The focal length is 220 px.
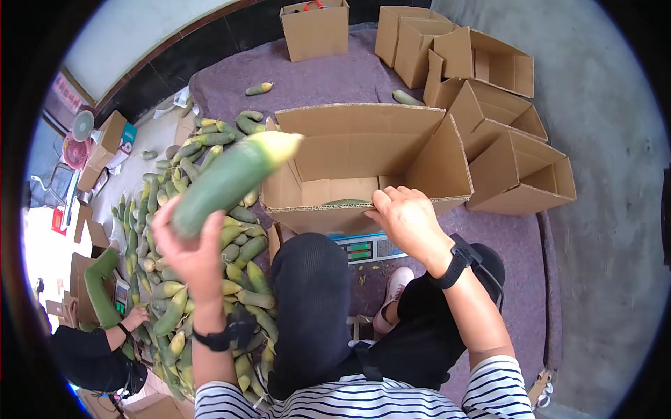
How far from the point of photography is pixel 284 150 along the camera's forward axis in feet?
0.80

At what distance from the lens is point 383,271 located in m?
0.72

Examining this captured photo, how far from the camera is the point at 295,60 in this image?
3.166ft

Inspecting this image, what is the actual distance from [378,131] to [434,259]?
11.92 inches

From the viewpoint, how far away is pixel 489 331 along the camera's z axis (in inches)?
9.54

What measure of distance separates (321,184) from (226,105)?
2.614 ft

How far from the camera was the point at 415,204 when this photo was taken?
27.9cm

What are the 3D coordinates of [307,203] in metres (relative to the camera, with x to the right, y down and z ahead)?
(-0.133, -0.045, 0.653)

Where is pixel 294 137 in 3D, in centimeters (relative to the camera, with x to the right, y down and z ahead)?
(-7.4, -10.5, 26.1)

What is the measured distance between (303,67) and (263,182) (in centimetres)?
101.5

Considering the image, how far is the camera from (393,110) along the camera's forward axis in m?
0.37

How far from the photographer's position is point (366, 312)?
678 millimetres

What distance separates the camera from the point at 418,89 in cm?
90.5

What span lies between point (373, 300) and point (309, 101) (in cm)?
90.0

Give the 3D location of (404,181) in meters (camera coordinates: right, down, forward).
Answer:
(0.169, -0.117, 0.665)

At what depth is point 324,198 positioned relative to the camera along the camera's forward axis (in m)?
0.65
